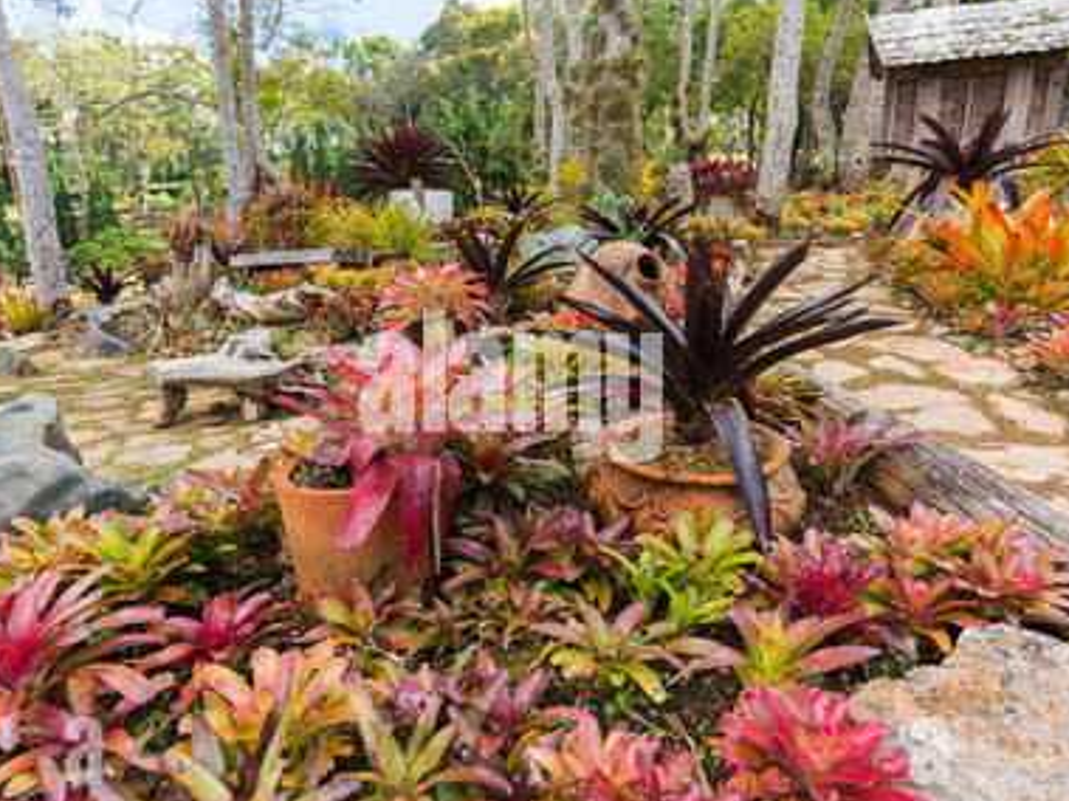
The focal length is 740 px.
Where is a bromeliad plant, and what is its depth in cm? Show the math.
Position in the image: (729, 353)
Edges: (610, 348), (895, 322)
Size in pixels = √((895 − 610)² + (348 − 322)²) = 286 px
Physical size ≈ 66.7 cm
Distance = focal length × physical size / size in pixels = 740 × 66.7 / 286 = 172.6 cm
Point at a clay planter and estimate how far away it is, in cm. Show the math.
Position in the image: (689, 489)
Edges: (588, 486), (805, 494)
Size in pixels = √((805 − 588)² + (494 − 486)²) = 217 px
Physical size ≈ 51.3 cm
Distance = focal length × physical size / size in pixels = 740 × 51.3 / 217 = 174.9 cm
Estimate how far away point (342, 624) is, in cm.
156.3
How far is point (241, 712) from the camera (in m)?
1.323
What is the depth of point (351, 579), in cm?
160.4
